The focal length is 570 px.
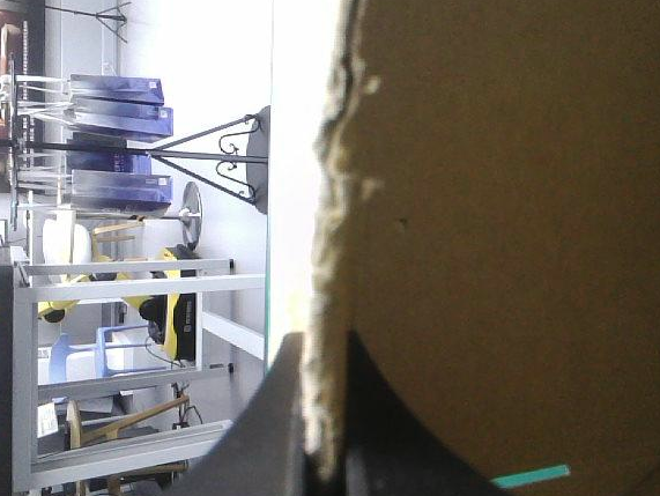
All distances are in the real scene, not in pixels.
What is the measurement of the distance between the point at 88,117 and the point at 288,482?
315.2 centimetres

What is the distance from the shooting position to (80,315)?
4.507 metres

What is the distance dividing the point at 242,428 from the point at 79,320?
4860 mm

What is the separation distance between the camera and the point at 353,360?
10.1 centimetres

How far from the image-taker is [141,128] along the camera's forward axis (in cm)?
298.7

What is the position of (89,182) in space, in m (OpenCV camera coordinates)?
(-1.181, -0.325, 2.785)

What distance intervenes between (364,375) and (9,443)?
5.568ft

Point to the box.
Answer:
[506, 206]

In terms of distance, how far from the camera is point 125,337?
14.922 feet

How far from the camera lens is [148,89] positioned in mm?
3006

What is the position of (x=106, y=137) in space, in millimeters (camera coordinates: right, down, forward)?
(-1163, -580, 2949)

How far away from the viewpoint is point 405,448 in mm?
76

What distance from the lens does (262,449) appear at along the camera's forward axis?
0.077 meters

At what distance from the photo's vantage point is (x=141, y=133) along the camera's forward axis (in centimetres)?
299.8

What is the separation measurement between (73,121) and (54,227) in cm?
91.2
